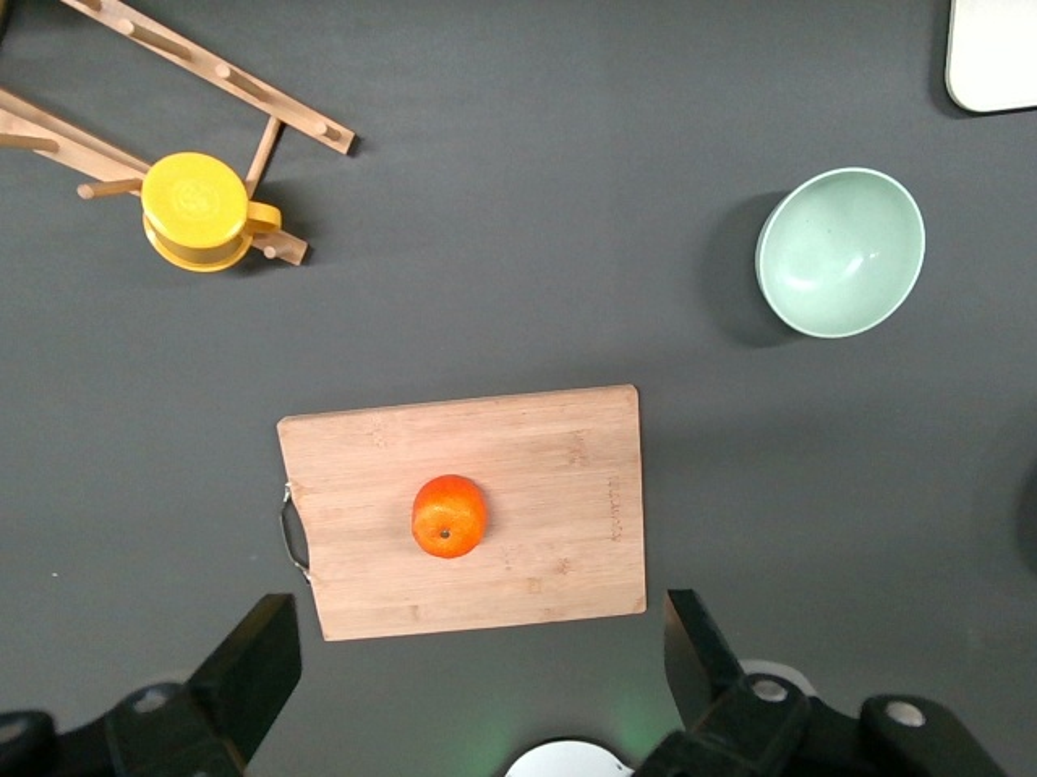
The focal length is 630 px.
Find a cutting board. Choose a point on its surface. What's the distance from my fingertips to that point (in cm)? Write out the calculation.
Where the fingertips would meet: pixel (484, 632), depth ≈ 16.4 cm
Cutting board: pixel (553, 460), depth ≈ 59.0 cm
Ahead = object depth − fingertip depth = 59.0 − 16.4 = 42.6 cm
Right of the fingertips ≈ 3.8 cm
Down from the fingertips ≈ -0.1 cm
Total distance = √(ahead² + right² + down²) = √(42.6² + 3.8² + (-0.1)²) = 42.8 cm
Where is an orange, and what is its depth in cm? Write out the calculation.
Position in the image: (448, 518)
Opposite edges: (449, 475), (449, 557)
Apparent size = 557 − 475 = 82 px
Real size ≈ 7.4 cm
Distance = focal length × real size / apparent size = 630 × 7.4 / 82 = 56.9 cm
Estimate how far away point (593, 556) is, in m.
0.617
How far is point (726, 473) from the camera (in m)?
0.608
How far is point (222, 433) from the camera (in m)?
0.586
